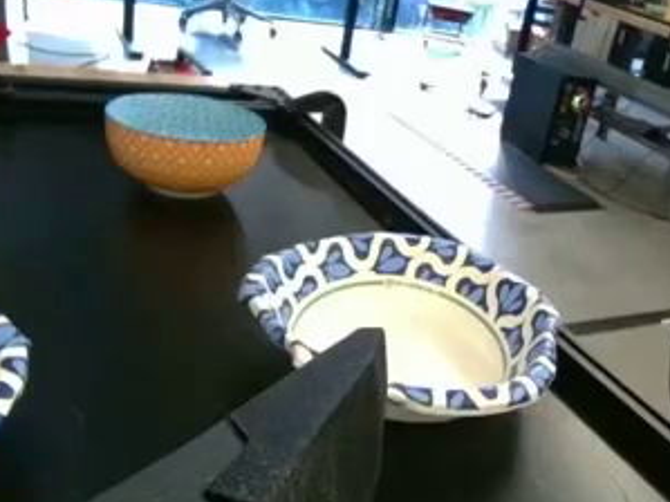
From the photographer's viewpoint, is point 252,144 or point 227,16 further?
point 227,16

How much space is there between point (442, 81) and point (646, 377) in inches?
119.92

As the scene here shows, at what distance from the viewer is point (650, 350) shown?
2185mm

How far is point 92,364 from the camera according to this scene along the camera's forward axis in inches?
15.67

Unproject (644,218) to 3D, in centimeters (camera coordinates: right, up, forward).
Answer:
(146.5, 15.5, 325.3)

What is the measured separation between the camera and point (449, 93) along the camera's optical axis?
455.5 centimetres

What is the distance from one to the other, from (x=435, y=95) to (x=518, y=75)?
0.763 meters

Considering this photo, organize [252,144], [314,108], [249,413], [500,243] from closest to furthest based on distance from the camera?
[249,413]
[252,144]
[314,108]
[500,243]

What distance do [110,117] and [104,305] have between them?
160 mm

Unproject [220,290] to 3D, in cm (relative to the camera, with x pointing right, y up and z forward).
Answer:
(-6.8, -2.5, 48.0)

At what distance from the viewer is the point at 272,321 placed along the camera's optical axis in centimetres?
37.1

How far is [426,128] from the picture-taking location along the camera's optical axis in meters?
3.923

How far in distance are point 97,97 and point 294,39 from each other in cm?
406.7

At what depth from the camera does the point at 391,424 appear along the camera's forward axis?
0.378 meters

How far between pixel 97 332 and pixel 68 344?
0.016 m

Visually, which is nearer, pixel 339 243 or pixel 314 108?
pixel 339 243

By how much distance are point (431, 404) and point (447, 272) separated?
159 mm

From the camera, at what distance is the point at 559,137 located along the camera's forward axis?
3.622 m

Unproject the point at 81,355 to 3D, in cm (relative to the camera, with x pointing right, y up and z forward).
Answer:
(-12.5, -5.3, 40.3)

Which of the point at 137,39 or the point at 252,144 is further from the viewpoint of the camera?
the point at 137,39

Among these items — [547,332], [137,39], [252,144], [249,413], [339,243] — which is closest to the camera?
[249,413]

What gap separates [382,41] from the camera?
16.771 feet

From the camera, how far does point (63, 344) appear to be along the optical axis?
16.18 inches
